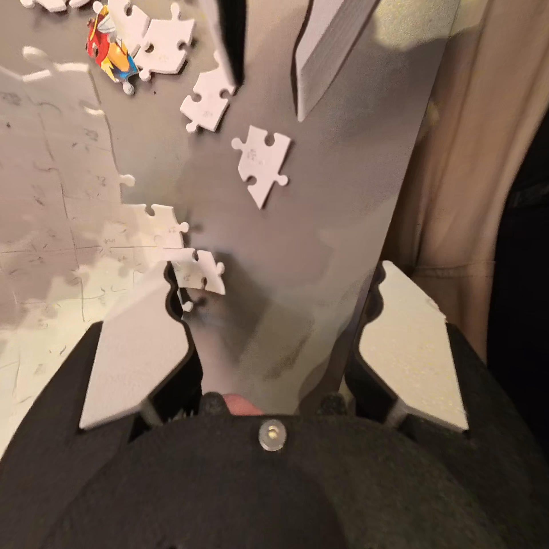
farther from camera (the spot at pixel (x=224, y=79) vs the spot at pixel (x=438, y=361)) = the spot at pixel (x=224, y=79)
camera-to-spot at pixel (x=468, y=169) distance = 5.3 in
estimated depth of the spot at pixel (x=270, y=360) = 5.4 in
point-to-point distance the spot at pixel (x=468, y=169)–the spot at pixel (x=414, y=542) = 6.6 in
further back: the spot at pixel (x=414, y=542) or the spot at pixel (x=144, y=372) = the spot at pixel (x=144, y=372)
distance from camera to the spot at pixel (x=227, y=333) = 5.4 in
